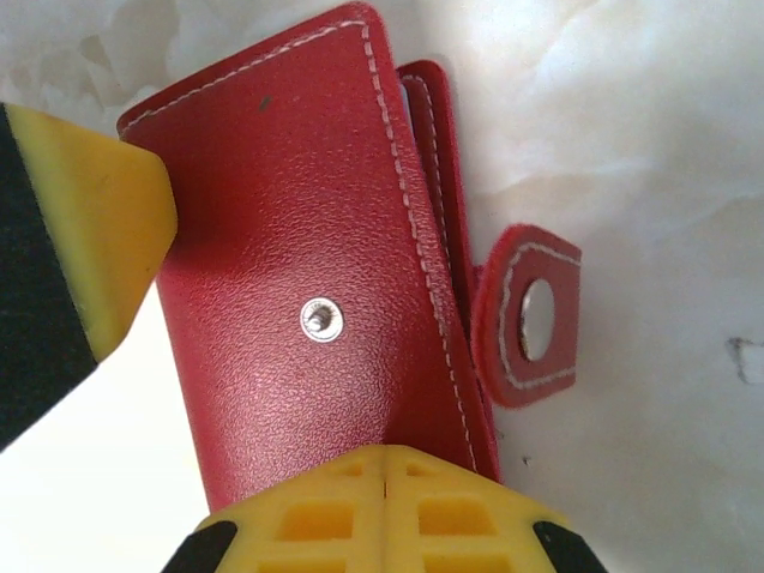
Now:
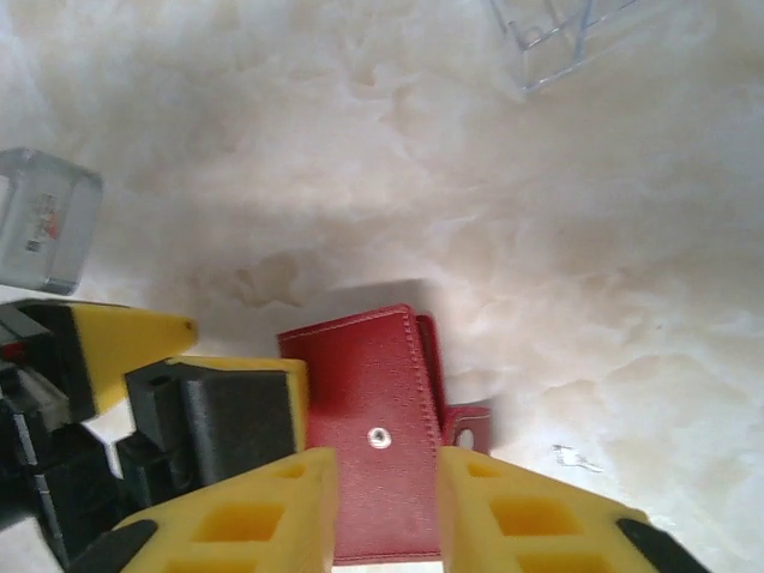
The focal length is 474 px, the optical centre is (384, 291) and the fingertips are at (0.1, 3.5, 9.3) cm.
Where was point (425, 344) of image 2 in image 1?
[424, 128]
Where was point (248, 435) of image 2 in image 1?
out of view
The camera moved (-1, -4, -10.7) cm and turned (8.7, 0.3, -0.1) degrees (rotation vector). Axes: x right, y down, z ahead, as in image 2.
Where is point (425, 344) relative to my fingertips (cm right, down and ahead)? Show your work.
Same point in image 1: (424, 128)
Lens distortion: small
Corrected for the turn = (424, 128) rotated by (-8.7, -0.3, 0.1) degrees = (420, 205)
Disparity in y = 205 − 344 = -139 px
Pixels from centre = 205 − 291 = -86 px
Depth = (focal length × move down − pixels from centre × move ahead) ÷ disparity = (474 × (-4) − (-86) × (-10.7)) ÷ (-139) = (-1896 − 920.2) ÷ (-139) = -2816.2 ÷ (-139) = 20.3 cm
Right of the camera = (x − centre x) × depth ÷ focal length = (425 − 384) × 20.3 ÷ 474 = 1.8 cm
Down from the camera = (y − centre y) × depth ÷ focal length = (344 − 291) × 20.3 ÷ 474 = 2.3 cm
From the fingertips = (right, down, depth) − fingertips = (1.8, 2.3, 20.3) − (0.1, 3.5, 9.3) = (1.7, -1.2, 11.0) cm
Between the fingers? no
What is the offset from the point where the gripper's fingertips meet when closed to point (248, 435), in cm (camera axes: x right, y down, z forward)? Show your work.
Same point in image 1: out of view, so can't triangulate
Depth ≈ 15.3 cm
Right of the camera = (x − centre x) × depth ÷ focal length = (248 − 384) × 15.3 ÷ 474 = -4.4 cm
Down from the camera = (y − centre y) × depth ÷ focal length = (435 − 291) × 15.3 ÷ 474 = 4.6 cm
From the fingertips = (right, down, depth) − fingertips = (-4.4, 4.6, 15.3) − (0.1, 3.5, 9.3) = (-4.5, 1.1, 6.0) cm
Between the fingers? no
